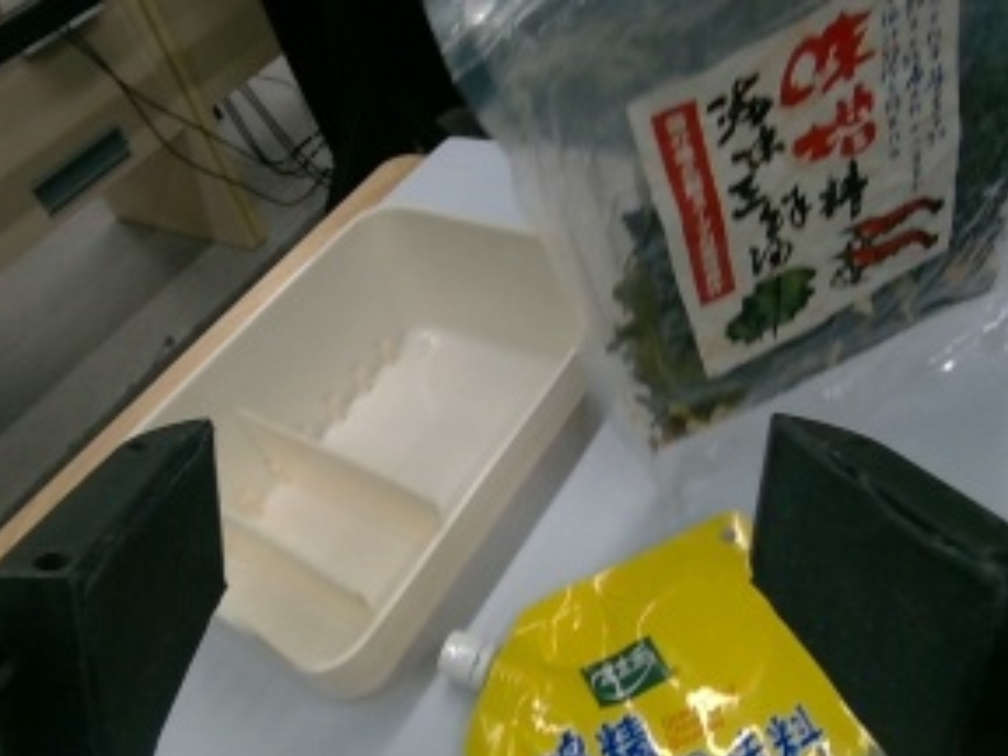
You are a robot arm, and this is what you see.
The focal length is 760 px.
Please work out how wide the white tray is. Reply in plain English. 16.0 centimeters or so.
Give the true size of the white tray along its longest axis. Reply in plain English. It's about 23.7 centimeters long.
Which is nearer to us in this shot, the white tray or the yellow spouted pouch? Reply in plain English. The yellow spouted pouch is in front.
